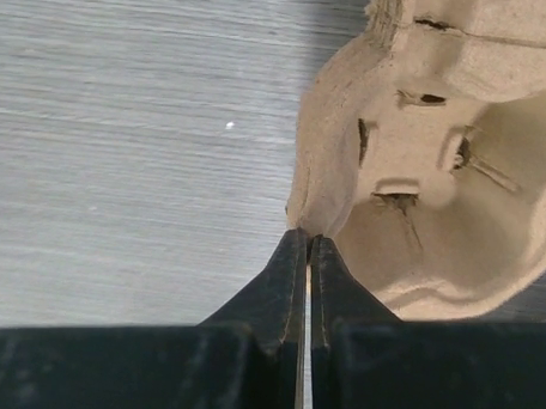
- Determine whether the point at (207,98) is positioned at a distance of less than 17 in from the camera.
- Yes
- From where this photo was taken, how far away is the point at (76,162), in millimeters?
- Along the camera's viewing axis, the point at (76,162) is 240 mm out.
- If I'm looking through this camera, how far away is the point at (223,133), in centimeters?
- In this image, the depth of the point at (223,133) is roughly 22.1 cm.
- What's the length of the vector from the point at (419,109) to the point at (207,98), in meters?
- The estimated distance from the point at (207,98) to the point at (419,109) is 0.095 m.
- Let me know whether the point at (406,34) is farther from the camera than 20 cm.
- No
